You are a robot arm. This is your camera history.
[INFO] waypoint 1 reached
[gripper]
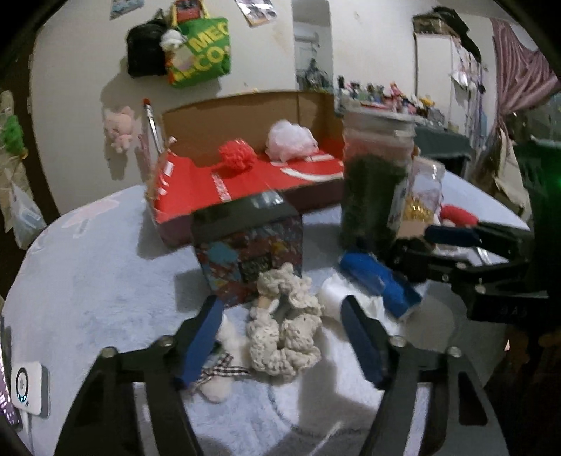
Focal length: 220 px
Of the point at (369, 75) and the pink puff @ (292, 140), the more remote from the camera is the point at (369, 75).
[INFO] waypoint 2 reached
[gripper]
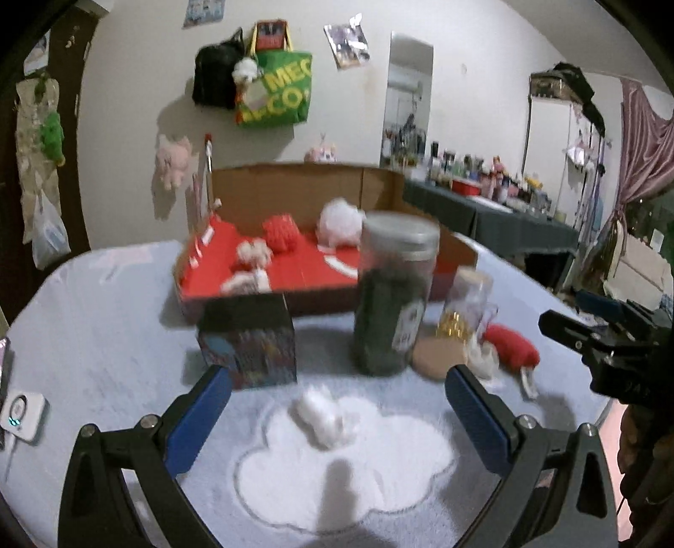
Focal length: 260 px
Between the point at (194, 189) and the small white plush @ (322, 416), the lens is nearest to the small white plush @ (322, 416).
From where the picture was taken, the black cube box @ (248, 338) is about 0.162 metres away.
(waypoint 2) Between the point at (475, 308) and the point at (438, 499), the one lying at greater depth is the point at (475, 308).
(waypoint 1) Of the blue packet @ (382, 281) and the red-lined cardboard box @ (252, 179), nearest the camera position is the blue packet.
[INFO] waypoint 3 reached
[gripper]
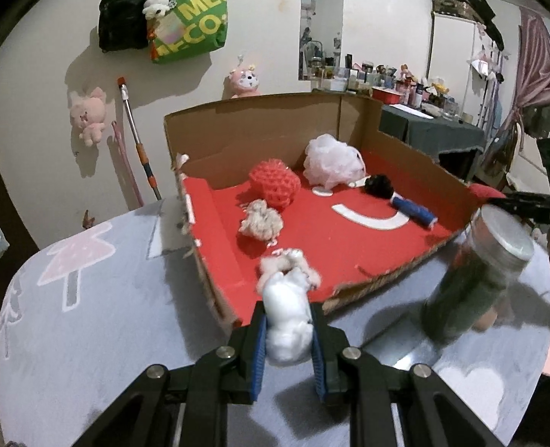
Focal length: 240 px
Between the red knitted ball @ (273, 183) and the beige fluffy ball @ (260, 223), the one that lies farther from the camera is the red knitted ball.
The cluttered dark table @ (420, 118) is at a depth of 0.834 metres.
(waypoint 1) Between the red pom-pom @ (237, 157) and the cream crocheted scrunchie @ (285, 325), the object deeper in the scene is the red pom-pom.
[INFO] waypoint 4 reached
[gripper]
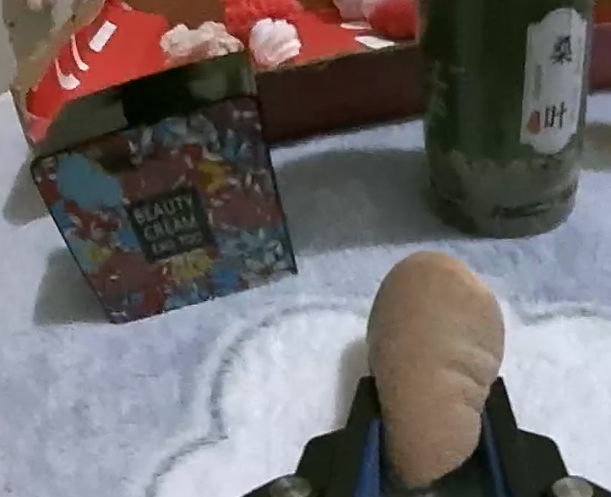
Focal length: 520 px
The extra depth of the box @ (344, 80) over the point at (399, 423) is 0.121 metres.
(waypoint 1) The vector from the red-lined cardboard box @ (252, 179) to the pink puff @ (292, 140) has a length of 0.115 metres.
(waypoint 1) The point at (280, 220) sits 0.127 metres from the camera.
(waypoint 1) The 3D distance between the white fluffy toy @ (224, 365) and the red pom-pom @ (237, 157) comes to 0.301 metres.
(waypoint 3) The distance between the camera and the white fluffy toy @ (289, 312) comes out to 0.098 metres.
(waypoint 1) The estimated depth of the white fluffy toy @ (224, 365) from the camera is 0.105 metres.
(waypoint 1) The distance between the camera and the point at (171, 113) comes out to 0.312 metres.
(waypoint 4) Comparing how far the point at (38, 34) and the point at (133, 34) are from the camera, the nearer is the point at (133, 34).
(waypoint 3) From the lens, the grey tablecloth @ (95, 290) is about 0.213 metres away.
